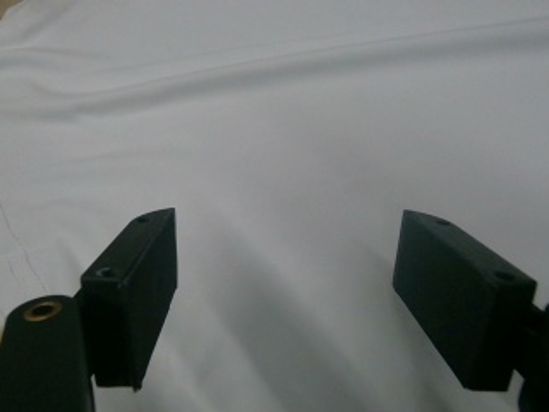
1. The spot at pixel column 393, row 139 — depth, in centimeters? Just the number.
13.6
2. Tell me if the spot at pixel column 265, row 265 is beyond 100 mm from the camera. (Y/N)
Y
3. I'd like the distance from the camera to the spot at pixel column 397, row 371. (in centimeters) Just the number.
10.8
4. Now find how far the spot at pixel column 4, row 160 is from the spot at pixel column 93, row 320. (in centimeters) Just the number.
16.2
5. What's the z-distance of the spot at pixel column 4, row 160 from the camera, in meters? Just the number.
0.181
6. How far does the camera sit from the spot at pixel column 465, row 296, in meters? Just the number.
0.072
